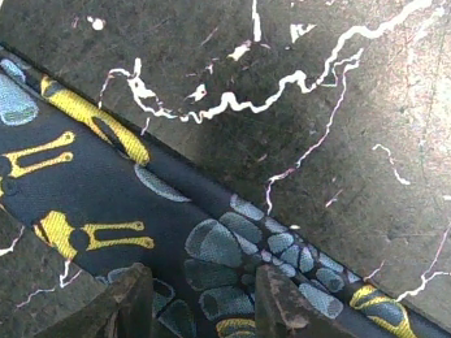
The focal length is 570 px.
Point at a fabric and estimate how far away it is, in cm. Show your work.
Position in the image: (96, 186)
Edges: (26, 225), (102, 110)
Span in the image = √((102 − 26)² + (225 − 110)²) = 138 px
Actual span ≈ 3.7 cm
Distance from the camera = focal length × actual span / span in the image = 570 × 3.7 / 138 = 15.3 cm
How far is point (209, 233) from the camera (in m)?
0.147
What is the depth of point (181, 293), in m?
0.151
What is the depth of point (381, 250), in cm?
14.8
